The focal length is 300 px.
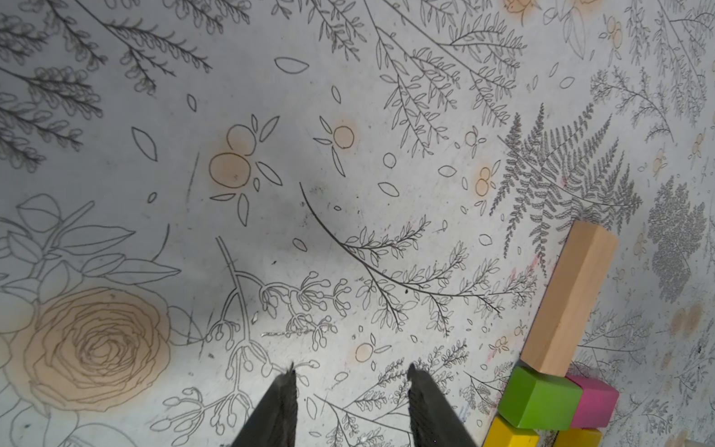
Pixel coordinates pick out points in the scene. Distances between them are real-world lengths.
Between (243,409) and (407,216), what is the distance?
9.7 cm

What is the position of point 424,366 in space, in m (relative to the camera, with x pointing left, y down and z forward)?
(-0.034, 0.068, 0.160)

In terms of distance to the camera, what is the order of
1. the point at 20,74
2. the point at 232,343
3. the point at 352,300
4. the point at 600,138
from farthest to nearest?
the point at 600,138 → the point at 352,300 → the point at 232,343 → the point at 20,74

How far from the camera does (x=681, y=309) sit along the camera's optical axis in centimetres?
30.9

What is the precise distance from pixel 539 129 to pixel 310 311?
14.4cm

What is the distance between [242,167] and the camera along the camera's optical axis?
99 millimetres

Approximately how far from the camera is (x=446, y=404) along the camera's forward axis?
0.264 ft

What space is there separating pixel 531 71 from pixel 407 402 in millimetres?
166

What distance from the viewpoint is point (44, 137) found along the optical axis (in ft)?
0.25

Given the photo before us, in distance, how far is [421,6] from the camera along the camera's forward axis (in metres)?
0.12

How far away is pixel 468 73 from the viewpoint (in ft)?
0.44

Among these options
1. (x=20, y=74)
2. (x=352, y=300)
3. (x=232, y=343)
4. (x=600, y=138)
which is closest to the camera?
(x=20, y=74)

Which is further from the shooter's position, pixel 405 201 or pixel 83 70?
pixel 405 201

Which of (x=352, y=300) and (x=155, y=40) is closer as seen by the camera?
(x=155, y=40)

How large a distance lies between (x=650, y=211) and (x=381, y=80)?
247 millimetres

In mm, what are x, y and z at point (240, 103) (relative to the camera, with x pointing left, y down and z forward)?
(37, -36, 95)

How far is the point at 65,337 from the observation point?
0.286 feet

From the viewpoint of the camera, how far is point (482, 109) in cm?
14.1

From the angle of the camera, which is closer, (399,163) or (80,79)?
(80,79)

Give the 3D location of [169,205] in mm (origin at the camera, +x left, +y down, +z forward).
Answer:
(58, -5, 92)

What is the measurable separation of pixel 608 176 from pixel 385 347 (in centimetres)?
17.9

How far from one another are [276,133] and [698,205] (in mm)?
369

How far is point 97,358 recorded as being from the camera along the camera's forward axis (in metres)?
0.09
